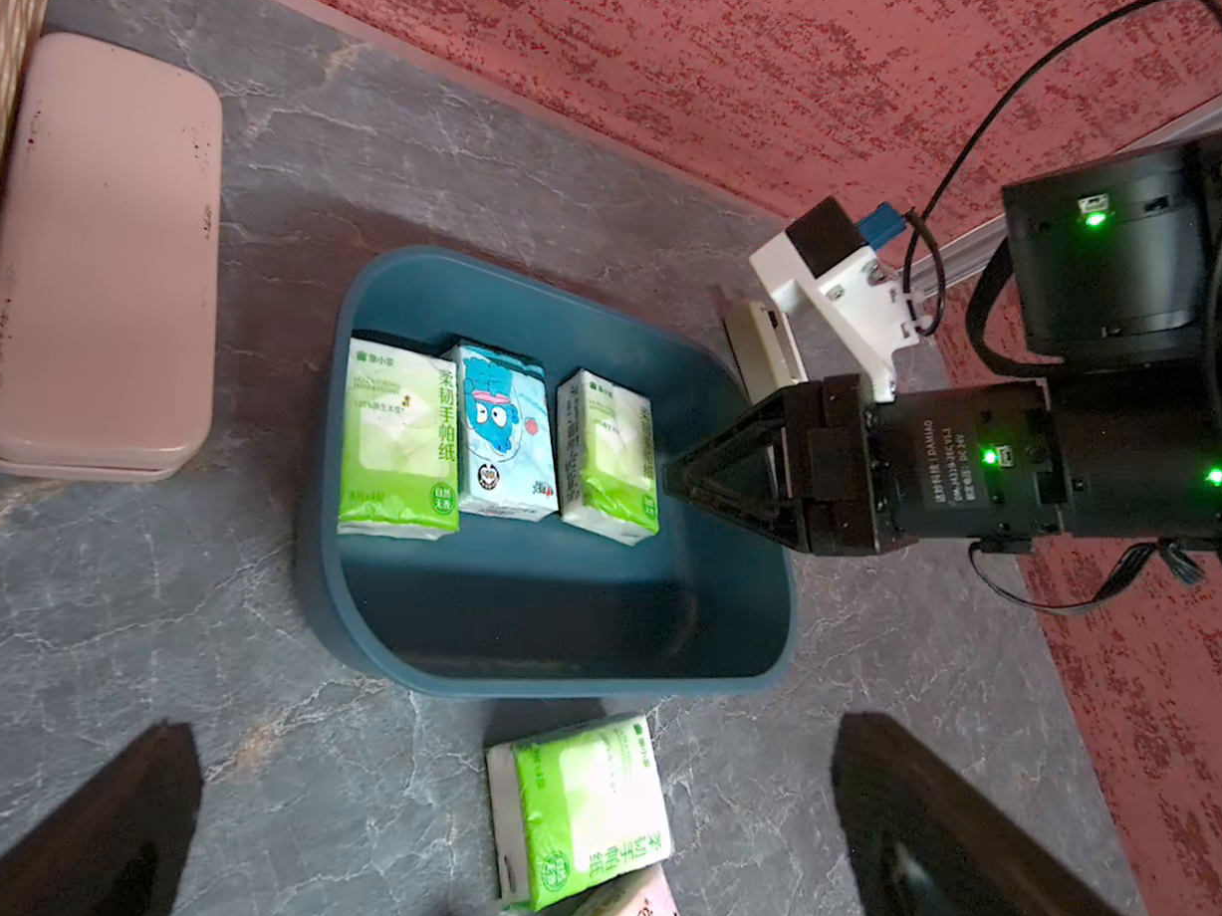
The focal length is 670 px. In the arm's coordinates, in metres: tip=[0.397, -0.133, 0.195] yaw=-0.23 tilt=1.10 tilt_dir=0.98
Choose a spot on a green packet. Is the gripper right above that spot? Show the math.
Green packet: pixel (582, 826)
Going straight down, the gripper lands at: (209, 771)
Gap right in the picture ≈ 0.138 m
Gap up in the picture ≈ -0.017 m
Picture right, in the arm's axes = (cos(yaw), sin(yaw)) = (cos(-0.23), sin(-0.23)) = (0.974, -0.228)
Picture up, in the arm's axes = (-sin(yaw), cos(yaw)) = (0.228, 0.974)
Move = gap right × picture right + gap up × picture up = 0.138 × (0.974, -0.228) + (-0.017) × (0.228, 0.974) = (0.131, -0.048) m
Goal = tip + move = (0.397, -0.133) + (0.131, -0.048) = (0.528, -0.181) m
Distance to move = √(0.131² + (-0.048)²) = 0.140 m
Lined up (within 0.02 m)? 0.140 ≥ 0.02, so no
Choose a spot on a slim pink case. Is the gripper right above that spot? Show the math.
Slim pink case: pixel (91, 373)
Going straight down, the gripper lands at: (209, 771)
Gap right in the picture ≈ -0.068 m
Gap up in the picture ≈ 0.108 m
Picture right, in the arm's axes = (cos(yaw), sin(yaw)) = (cos(-0.23), sin(-0.23)) = (0.974, -0.228)
Picture up, in the arm's axes = (-sin(yaw), cos(yaw)) = (0.228, 0.974)
Move = gap right × picture right + gap up × picture up = -0.068 × (0.974, -0.228) + 0.108 × (0.228, 0.974) = (-0.042, 0.121) m
Goal = tip + move = (0.397, -0.133) + (-0.042, 0.121) = (0.355, -0.012) m
Distance to move = √((-0.042)² + 0.121²) = 0.128 m
Lined up (within 0.02 m)? 0.128 ≥ 0.02, so no
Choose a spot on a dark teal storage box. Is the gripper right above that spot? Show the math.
Dark teal storage box: pixel (516, 606)
Going straight down, the gripper lands at: (209, 771)
Gap right in the picture ≈ 0.121 m
Gap up in the picture ≈ 0.064 m
Picture right, in the arm's axes = (cos(yaw), sin(yaw)) = (cos(-0.23), sin(-0.23)) = (0.974, -0.228)
Picture up, in the arm's axes = (-sin(yaw), cos(yaw)) = (0.228, 0.974)
Move = gap right × picture right + gap up × picture up = 0.121 × (0.974, -0.228) + 0.064 × (0.228, 0.974) = (0.132, 0.035) m
Goal = tip + move = (0.397, -0.133) + (0.132, 0.035) = (0.529, -0.098) m
Distance to move = √(0.132² + 0.035²) = 0.137 m
Lined up (within 0.02 m)? 0.137 ≥ 0.02, so no
